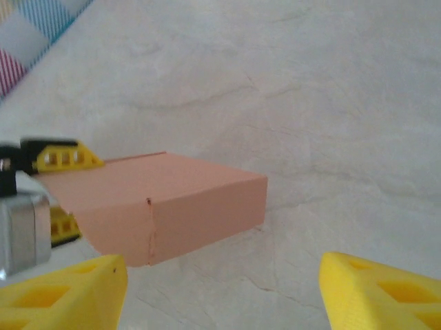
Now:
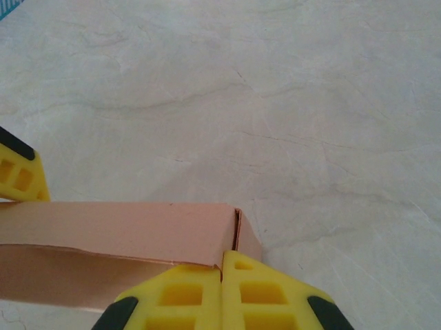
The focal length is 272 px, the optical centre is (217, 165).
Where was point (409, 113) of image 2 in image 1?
[380, 109]
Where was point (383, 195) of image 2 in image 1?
[349, 173]
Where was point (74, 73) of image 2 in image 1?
[121, 78]
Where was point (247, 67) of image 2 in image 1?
[255, 72]
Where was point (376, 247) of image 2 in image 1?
[338, 210]
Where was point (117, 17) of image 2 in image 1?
[153, 29]
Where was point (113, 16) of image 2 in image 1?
[150, 28]
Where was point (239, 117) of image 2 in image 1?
[247, 113]
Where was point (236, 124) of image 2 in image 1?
[244, 119]
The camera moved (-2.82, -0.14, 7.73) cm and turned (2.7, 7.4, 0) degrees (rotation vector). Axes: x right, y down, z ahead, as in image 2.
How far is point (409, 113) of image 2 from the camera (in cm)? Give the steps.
Same point in image 1: (380, 109)
Lens distortion: small
With the camera's turn undone = (380, 109) rotated by (-2.7, -7.4, 0) degrees = (334, 125)
Shift in x = 334 − 409 = -75 px
Pixels from centre = 334 − 217 = 117 px
Depth = (focal length × move right − pixels from centre × move ahead) / shift = (272 × (-2.82) − 117 × 7.73) / (-75) = (-767.04 − 904.41) / (-75) = -1671.45 / (-75) = 22.3 cm
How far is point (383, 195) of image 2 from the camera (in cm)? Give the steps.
Same point in image 1: (349, 173)
Lens distortion: small
With the camera's turn undone = (349, 173) rotated by (-2.7, -7.4, 0) degrees = (308, 185)
Shift in x = 308 − 383 = -75 px
Pixels from centre = 308 − 217 = 91 px
Depth = (focal length × move right − pixels from centre × move ahead) / shift = (272 × (-2.82) − 91 × 7.73) / (-75) = (-767.04 − 703.43) / (-75) = -1470.47 / (-75) = 19.6 cm
